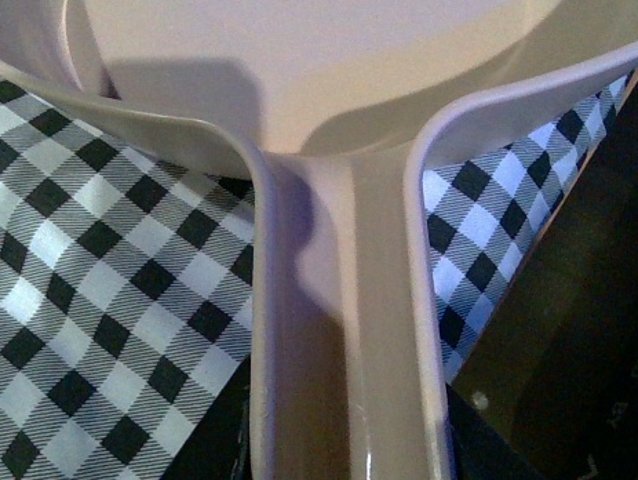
Q: Give me the direct distance from the pan at (325, 25) to the dustpan handle at (346, 370). Answer in a sentence.
A: I get 12.3 centimeters.
Q: Give me the direct distance from the spot at (68, 44) to the spot at (295, 276). Answer in a sentence.
A: I get 13.1 centimeters.
Q: Give me the direct distance from the spot at (376, 417) to the spot at (434, 146). Answer in a sentence.
A: I get 4.8 centimeters.
Q: Give me the direct distance from the spot at (196, 26) to the spot at (270, 148). Answer in a sentence.
A: I get 5.2 centimeters.
Q: Depth to the pan at (325, 25), please. Tell me briefly.
A: Estimated at 17.7 centimeters.
